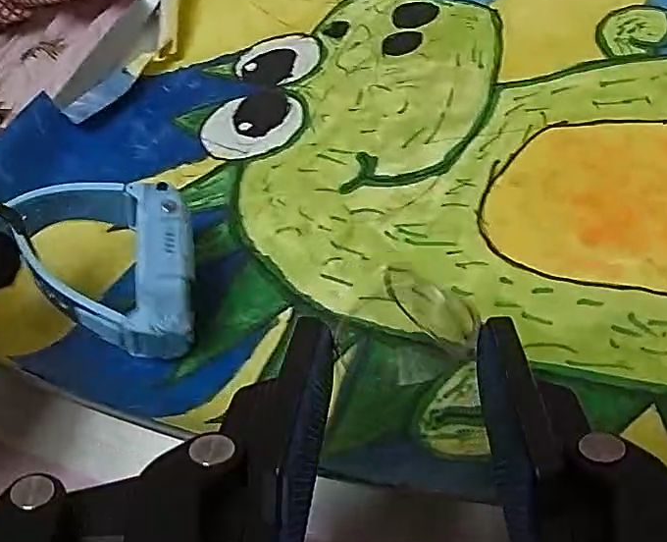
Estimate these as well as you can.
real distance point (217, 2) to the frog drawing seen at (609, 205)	9.8 inches.
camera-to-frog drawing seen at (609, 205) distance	7.0 inches.
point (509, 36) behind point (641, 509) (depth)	6.9 inches.
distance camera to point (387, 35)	10.7 inches.
